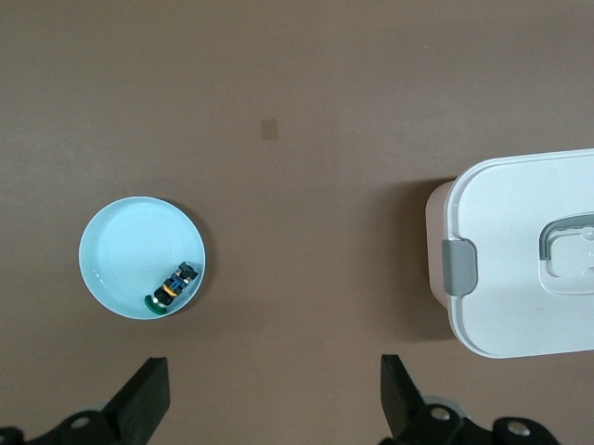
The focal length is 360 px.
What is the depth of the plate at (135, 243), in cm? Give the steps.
Actual size ≈ 18.7 cm
Edges: (79, 258), (205, 258)
Size in pixels = 205 - 79 = 126 px
Depth = focal length · actual size / size in pixels = 360 · 18.7 / 126 = 53.4 cm
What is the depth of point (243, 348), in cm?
56.8
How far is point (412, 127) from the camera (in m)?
0.547
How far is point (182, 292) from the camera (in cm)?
54.3
